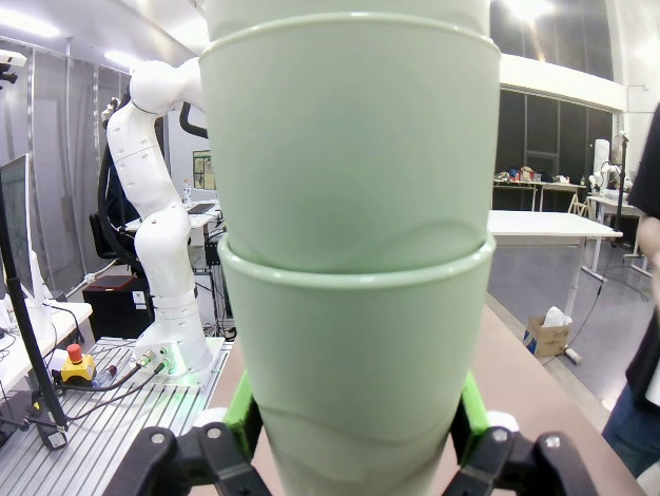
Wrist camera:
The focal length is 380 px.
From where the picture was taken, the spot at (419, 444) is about 9 cm away.
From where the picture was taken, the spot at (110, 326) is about 202 cm away.
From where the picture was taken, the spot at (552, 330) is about 221 cm away.
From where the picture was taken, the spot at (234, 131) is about 7 cm away.
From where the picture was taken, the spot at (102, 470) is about 52 cm away.
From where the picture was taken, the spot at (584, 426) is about 45 cm away.
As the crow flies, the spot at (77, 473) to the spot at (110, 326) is 176 cm.
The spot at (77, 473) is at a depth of 50 cm.
